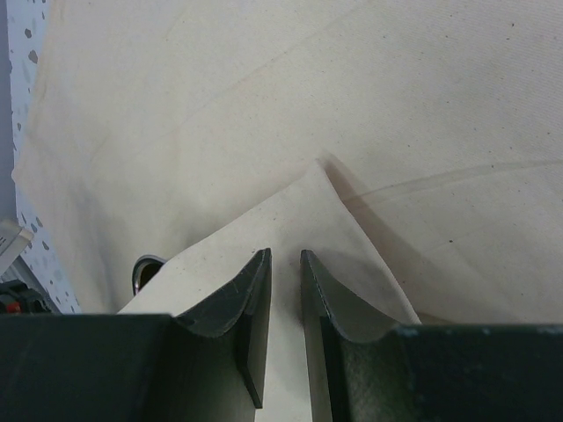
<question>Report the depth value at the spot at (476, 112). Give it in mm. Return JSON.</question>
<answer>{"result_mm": 124}</answer>
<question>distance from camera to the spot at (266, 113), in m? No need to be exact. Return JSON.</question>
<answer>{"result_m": 0.18}</answer>
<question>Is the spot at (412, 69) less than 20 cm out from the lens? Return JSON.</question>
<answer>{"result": true}</answer>
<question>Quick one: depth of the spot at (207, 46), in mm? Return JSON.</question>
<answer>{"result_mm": 189}</answer>
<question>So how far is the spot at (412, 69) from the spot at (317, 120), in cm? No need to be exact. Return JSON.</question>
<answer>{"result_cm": 5}</answer>
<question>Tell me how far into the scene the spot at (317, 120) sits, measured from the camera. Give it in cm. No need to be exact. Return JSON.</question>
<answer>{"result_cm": 16}</answer>
